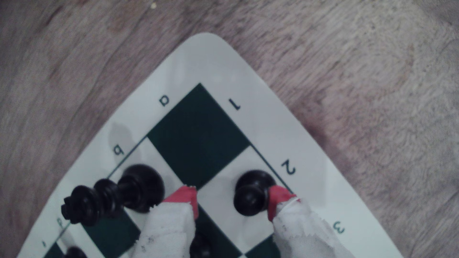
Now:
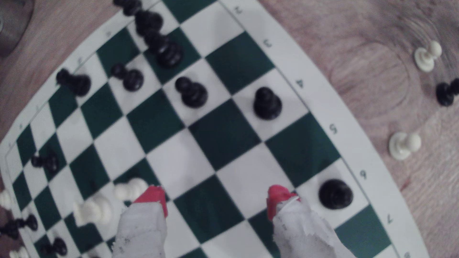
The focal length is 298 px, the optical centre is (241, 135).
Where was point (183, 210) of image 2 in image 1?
out of view
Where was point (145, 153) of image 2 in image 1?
out of view
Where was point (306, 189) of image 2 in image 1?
out of view
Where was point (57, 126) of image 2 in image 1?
out of view
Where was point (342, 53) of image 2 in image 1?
[430, 220]
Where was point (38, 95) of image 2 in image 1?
[28, 246]
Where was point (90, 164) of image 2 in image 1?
out of view
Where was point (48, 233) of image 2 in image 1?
out of view
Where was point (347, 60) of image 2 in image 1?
[433, 228]
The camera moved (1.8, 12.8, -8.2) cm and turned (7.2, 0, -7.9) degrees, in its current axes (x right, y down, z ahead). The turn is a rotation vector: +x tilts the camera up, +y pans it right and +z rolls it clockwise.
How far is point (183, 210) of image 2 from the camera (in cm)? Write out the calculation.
In image 1: out of view, so can't triangulate
Depth ≈ 18.9 cm
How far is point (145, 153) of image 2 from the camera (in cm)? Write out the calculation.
In image 1: out of view, so can't triangulate
Depth ≈ 20.0 cm
